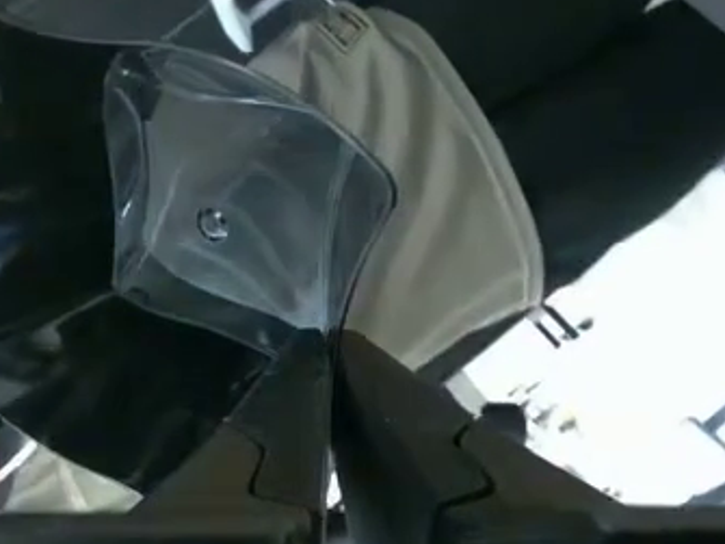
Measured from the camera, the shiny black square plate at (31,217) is 13.0 centimeters away.
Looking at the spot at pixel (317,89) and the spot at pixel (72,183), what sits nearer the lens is the spot at pixel (72,183).
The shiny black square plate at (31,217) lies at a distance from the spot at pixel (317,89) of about 66.7 centimeters.
